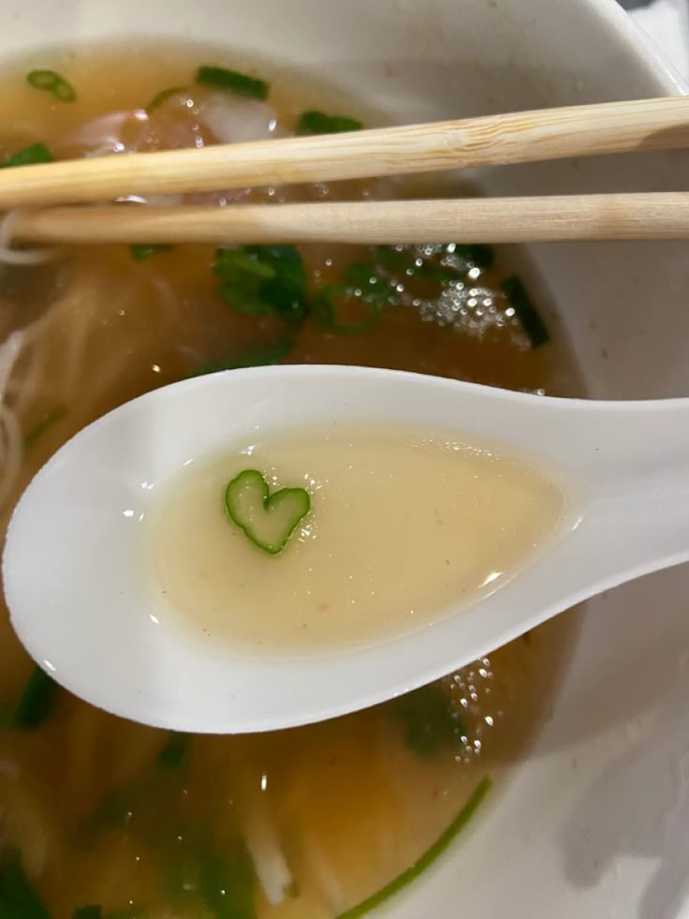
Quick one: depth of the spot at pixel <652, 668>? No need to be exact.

0.13 m

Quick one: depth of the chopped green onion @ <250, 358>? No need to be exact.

0.15 m

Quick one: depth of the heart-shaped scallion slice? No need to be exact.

0.14 m

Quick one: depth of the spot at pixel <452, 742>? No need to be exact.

0.15 m

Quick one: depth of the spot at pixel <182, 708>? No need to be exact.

0.13 m

